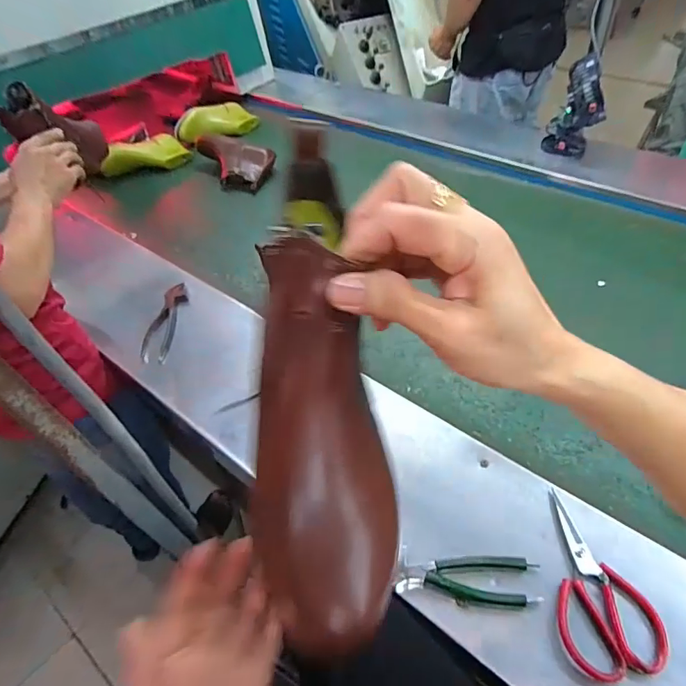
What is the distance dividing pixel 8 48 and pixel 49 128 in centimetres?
67.4

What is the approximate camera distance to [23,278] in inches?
24.26

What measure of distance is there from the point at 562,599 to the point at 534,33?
1591 mm

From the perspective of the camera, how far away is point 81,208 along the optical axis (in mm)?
1290

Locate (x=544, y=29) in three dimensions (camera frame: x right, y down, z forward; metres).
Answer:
(0.624, -0.940, 1.420)

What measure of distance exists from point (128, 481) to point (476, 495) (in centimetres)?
43.5

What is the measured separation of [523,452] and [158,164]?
4.059ft

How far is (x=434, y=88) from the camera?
1.70 metres

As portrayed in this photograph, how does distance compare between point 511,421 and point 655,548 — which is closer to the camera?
point 655,548

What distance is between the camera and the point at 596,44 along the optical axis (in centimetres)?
108.2

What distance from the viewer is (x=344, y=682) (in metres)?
0.44

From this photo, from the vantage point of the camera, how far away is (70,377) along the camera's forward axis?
47.3cm

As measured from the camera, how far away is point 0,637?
1286 mm

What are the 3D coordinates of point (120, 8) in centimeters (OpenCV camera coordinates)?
(-60.2, -91.5, 142.7)

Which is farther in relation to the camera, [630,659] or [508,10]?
[508,10]

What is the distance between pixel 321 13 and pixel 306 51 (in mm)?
283

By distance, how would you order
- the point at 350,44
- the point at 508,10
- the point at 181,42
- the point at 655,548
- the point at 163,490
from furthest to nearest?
1. the point at 350,44
2. the point at 181,42
3. the point at 508,10
4. the point at 163,490
5. the point at 655,548

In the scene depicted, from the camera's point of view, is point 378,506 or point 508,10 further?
point 508,10

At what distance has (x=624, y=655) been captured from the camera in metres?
0.41

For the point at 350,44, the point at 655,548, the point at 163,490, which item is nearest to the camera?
the point at 655,548

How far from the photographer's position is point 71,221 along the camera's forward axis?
1217mm

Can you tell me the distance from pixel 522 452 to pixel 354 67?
1782 mm

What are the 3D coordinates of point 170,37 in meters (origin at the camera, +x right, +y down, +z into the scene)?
(-0.506, -0.912, 1.532)
